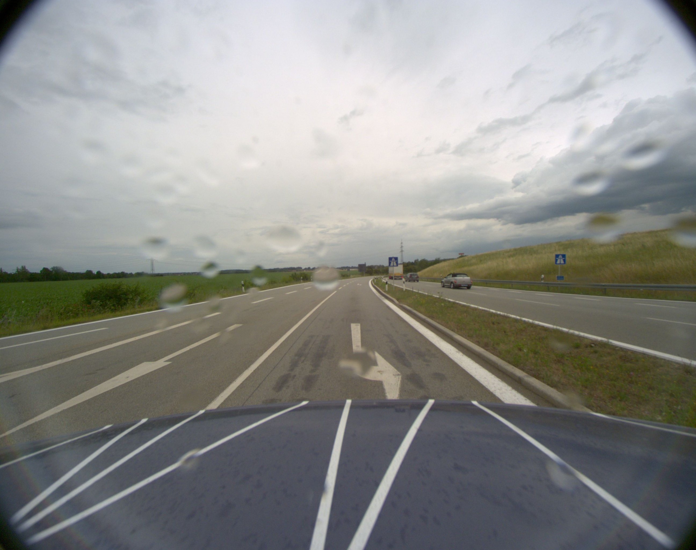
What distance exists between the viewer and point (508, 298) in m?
15.4

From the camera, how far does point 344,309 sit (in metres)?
11.1

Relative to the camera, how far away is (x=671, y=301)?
12016 millimetres

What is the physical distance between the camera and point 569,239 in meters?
48.3

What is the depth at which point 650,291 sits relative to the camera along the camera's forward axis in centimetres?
1309

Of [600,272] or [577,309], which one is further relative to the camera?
[600,272]

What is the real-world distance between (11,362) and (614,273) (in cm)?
3233

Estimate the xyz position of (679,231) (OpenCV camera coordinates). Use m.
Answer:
(40.32, -5.58, 29.85)

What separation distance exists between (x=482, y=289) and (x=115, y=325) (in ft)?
86.1

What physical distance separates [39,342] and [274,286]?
21.4 metres

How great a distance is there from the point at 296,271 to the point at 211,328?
3942 cm

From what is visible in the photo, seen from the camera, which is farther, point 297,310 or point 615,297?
point 615,297

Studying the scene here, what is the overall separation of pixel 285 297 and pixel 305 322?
9.08 m

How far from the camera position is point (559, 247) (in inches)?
1600

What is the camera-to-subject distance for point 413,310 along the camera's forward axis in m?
10.0

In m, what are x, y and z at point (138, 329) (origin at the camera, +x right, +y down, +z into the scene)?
(-6.68, 1.63, 7.73)

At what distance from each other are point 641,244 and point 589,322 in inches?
1313

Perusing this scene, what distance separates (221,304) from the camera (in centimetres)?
1380

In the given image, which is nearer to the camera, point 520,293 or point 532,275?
point 520,293

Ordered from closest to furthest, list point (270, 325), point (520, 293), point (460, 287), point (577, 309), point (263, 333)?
point (263, 333) → point (270, 325) → point (577, 309) → point (520, 293) → point (460, 287)

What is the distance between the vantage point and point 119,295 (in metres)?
13.2

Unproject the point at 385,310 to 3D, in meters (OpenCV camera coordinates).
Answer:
(1.60, 1.41, 10.72)

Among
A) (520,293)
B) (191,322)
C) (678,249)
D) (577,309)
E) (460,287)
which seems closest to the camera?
(191,322)
